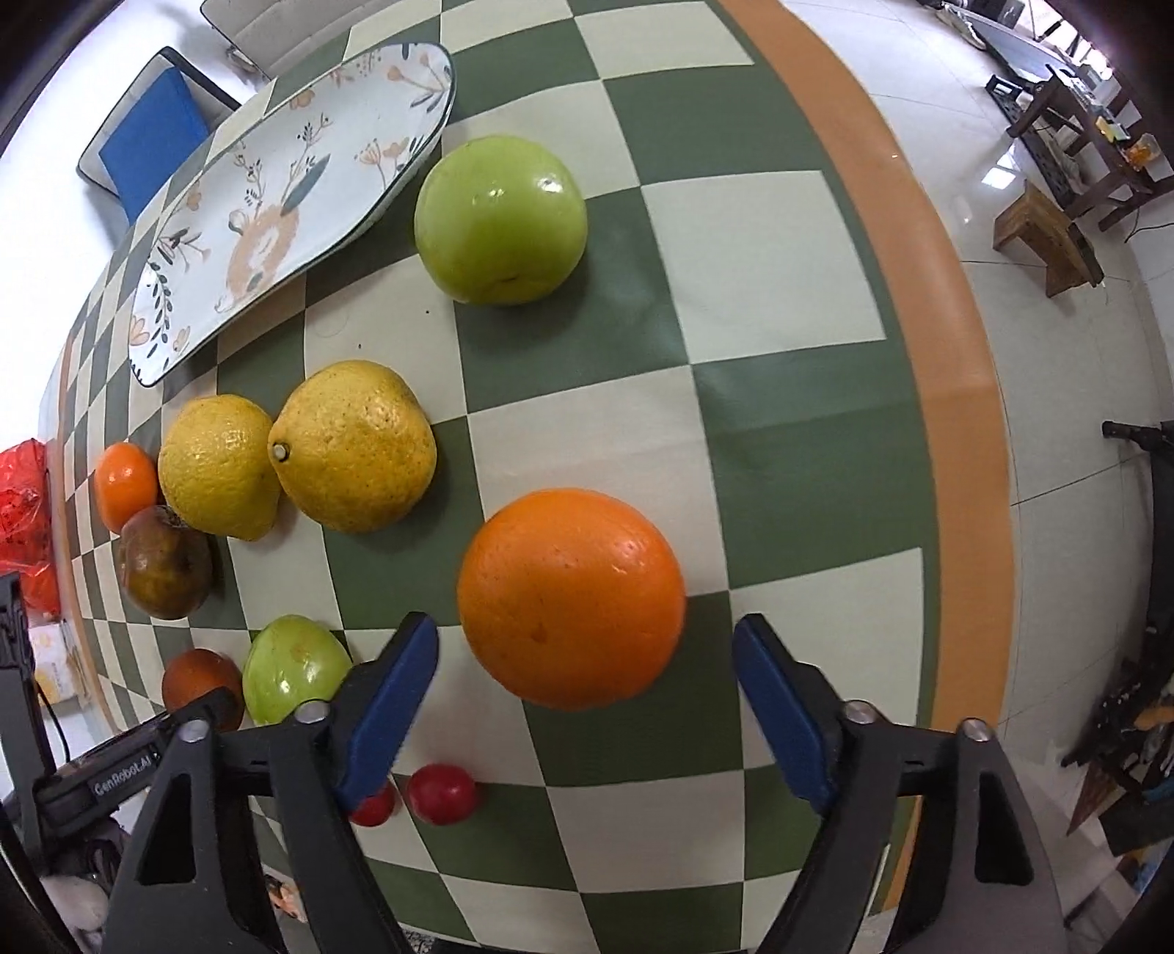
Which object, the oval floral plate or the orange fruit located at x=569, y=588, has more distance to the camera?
The oval floral plate
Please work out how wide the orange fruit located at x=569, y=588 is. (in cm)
About 6.0 cm
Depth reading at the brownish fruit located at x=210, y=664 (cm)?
About 17.2 cm
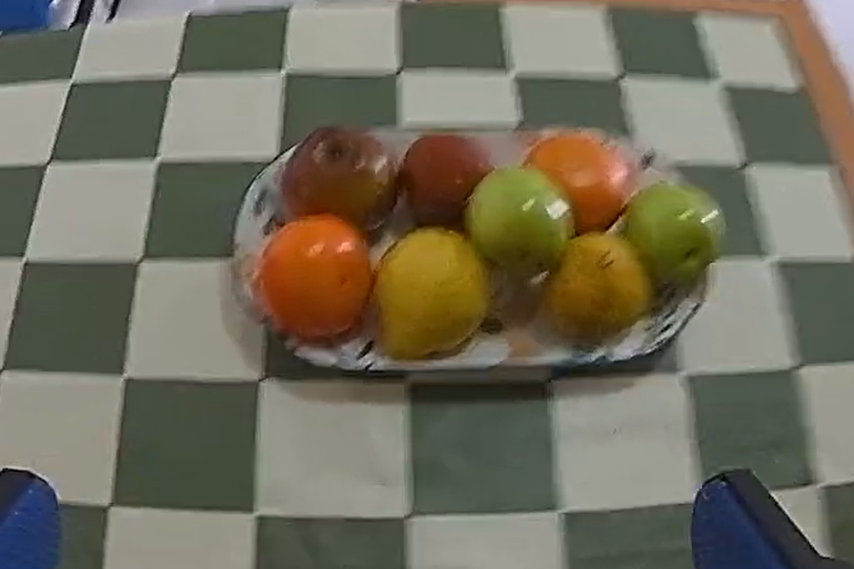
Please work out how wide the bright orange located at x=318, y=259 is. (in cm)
About 5.8 cm
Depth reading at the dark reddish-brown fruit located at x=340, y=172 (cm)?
About 41.1 cm
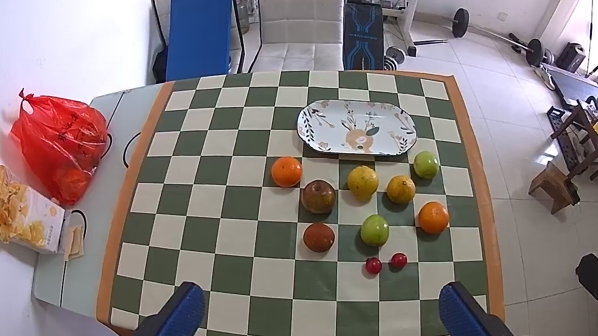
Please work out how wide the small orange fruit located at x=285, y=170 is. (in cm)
About 6.2 cm
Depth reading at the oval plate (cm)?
About 64.4 cm
